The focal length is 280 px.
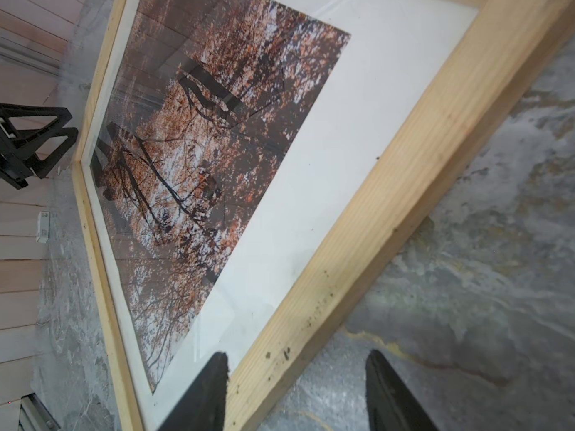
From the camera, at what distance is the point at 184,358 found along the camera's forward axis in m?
0.20

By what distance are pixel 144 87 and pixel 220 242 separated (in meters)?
0.20

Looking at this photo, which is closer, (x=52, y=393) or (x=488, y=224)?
(x=488, y=224)

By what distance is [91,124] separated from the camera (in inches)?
15.43

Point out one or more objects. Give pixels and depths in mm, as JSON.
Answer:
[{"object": "white mat", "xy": [347, 136], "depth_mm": 124}]

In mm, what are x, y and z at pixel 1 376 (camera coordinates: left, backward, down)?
(604, -615, 321)

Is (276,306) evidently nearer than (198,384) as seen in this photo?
No

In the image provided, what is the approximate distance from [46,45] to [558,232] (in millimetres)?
965

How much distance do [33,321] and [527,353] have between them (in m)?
0.89

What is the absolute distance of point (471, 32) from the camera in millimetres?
93

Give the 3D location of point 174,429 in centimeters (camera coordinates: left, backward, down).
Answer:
(2.6, -6.6, 4.6)

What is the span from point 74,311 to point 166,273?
294 mm

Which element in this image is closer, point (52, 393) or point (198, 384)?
point (198, 384)

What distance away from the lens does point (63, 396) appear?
0.41 meters

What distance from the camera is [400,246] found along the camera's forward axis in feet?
0.36

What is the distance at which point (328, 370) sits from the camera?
12.8 centimetres

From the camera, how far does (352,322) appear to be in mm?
122

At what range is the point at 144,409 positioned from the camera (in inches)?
9.03
